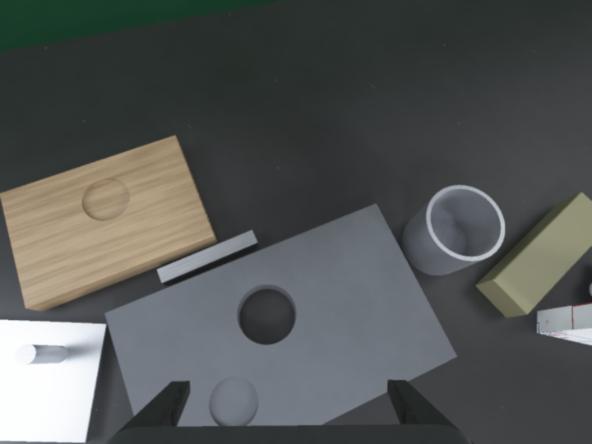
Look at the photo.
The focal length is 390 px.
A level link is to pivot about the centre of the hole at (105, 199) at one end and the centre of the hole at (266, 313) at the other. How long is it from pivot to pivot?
15 cm
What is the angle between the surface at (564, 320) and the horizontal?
90 deg
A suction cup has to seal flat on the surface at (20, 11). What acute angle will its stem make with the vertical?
90 deg
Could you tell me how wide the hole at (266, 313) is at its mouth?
4 cm
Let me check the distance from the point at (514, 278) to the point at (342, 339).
13 cm
